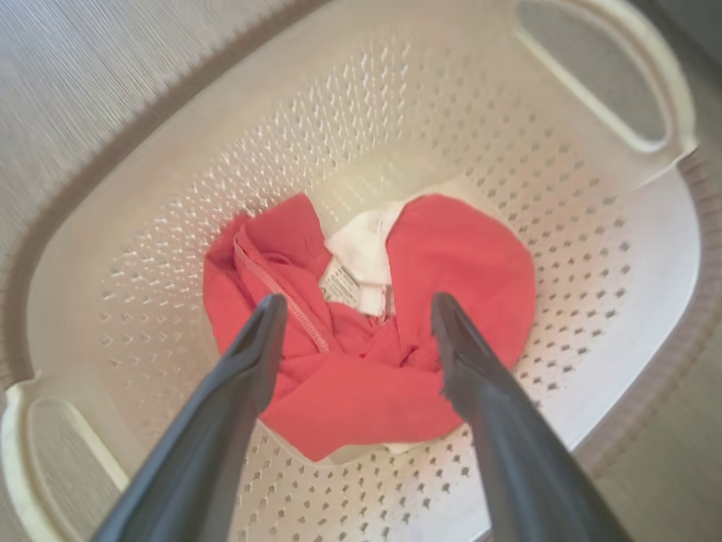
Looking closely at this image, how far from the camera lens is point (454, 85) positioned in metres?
0.212

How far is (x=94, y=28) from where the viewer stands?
355mm

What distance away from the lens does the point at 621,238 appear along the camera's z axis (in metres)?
0.187

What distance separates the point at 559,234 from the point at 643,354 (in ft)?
0.304

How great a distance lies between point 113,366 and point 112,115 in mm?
260

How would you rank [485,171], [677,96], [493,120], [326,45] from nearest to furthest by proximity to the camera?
[677,96]
[326,45]
[493,120]
[485,171]

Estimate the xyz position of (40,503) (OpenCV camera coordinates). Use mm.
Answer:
(-123, 89, 139)

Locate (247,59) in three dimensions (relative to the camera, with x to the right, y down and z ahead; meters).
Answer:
(-0.051, -0.094, 0.160)

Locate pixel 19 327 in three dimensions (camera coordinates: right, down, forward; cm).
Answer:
(-14.8, 2.5, 15.9)

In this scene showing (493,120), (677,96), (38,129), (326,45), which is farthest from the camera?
(38,129)

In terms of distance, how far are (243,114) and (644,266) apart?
8.38 inches

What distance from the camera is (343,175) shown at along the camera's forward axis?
0.286 meters

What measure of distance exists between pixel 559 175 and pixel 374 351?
159 mm

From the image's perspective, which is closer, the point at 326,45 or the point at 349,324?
the point at 326,45

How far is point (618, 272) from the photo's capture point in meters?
0.191

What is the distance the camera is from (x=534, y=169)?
0.718 feet

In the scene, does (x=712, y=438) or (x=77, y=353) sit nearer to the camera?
(x=77, y=353)

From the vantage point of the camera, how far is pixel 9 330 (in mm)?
155

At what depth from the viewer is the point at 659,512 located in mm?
280

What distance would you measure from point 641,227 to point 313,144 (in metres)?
0.190

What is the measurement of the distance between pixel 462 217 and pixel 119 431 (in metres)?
0.227

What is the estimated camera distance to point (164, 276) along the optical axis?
0.749 feet

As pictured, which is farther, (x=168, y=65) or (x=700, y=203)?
(x=168, y=65)
